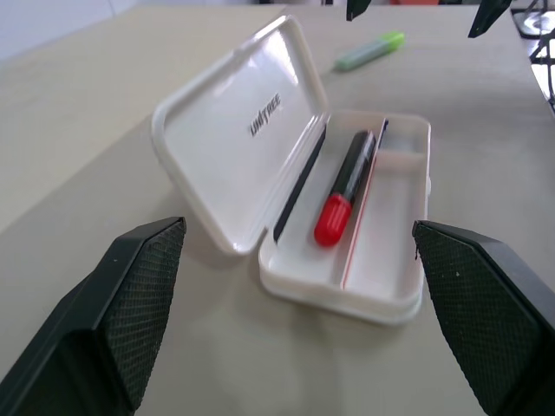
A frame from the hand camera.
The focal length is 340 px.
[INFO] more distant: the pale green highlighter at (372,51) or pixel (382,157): pale green highlighter at (372,51)
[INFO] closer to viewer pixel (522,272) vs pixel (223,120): pixel (522,272)
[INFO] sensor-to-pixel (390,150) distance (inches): 10
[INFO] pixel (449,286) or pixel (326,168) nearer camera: pixel (449,286)
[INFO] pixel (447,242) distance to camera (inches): 3
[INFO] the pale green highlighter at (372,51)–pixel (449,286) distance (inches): 15
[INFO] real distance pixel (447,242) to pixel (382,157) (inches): 6
